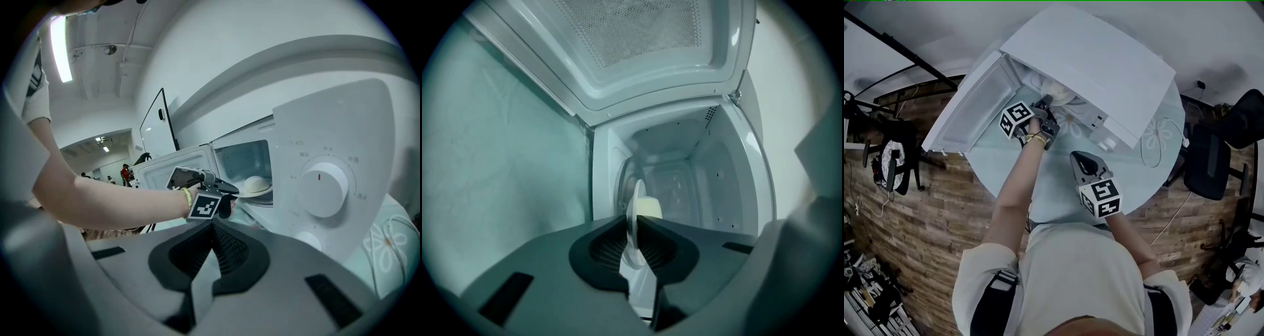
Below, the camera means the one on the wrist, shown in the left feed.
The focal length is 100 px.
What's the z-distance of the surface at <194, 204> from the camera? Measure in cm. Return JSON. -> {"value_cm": 15.6}
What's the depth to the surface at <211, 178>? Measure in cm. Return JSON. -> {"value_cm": 22.3}
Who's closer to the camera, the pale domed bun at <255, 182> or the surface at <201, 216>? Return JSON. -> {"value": "surface at <201, 216>"}
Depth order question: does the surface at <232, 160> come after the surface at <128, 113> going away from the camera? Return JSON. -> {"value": false}
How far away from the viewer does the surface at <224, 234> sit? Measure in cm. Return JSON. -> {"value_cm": 8.0}
